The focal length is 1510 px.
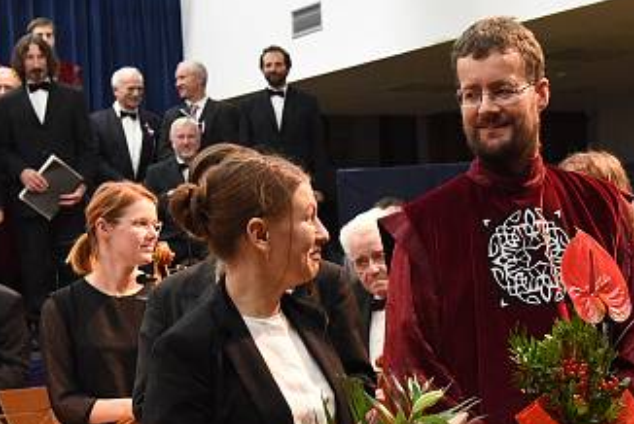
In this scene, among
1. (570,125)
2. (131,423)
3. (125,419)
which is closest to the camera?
(131,423)

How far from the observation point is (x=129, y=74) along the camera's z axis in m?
9.68

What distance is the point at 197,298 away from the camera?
3473 millimetres

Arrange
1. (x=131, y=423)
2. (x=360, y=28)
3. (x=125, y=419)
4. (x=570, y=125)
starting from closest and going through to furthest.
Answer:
(x=131, y=423)
(x=125, y=419)
(x=360, y=28)
(x=570, y=125)

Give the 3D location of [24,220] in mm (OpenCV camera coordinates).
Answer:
(-1637, 57, 8780)

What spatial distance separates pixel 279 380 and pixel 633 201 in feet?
3.85

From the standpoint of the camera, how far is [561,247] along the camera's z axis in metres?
2.60

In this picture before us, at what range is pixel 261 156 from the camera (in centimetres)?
267

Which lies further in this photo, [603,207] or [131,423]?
[131,423]

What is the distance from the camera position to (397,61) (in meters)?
10.2

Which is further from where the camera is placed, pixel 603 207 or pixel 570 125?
pixel 570 125

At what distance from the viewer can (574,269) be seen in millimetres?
2446

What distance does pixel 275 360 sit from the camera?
256 cm

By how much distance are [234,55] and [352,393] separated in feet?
32.7

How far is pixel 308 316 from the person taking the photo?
8.81 ft

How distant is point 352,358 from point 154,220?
1.33 metres

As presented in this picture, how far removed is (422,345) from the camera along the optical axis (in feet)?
8.37

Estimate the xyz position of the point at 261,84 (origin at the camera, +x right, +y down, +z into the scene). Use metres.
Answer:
(-0.42, -0.98, 11.95)

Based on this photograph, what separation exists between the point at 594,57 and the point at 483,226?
26.9 feet

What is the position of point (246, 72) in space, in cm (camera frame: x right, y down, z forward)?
(-54, -108, 1207)

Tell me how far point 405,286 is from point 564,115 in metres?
12.2

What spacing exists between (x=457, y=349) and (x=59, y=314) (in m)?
1.86
